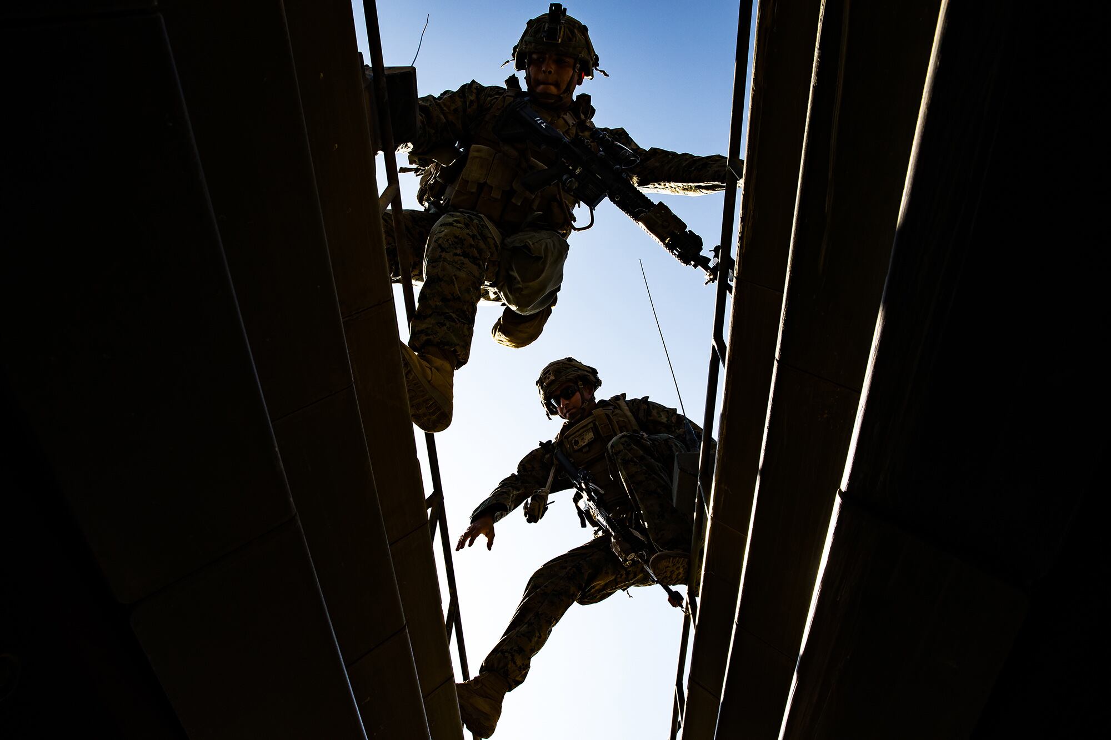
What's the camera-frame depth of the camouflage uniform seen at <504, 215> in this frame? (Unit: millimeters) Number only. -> 3331
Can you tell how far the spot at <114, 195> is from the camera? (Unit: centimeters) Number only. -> 152.7
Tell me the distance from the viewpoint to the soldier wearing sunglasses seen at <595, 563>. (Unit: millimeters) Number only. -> 4171
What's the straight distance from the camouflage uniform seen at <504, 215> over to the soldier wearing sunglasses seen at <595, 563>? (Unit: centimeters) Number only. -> 150.9
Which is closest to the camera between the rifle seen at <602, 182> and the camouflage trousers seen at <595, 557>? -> rifle
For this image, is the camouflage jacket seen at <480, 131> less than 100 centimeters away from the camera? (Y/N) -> N
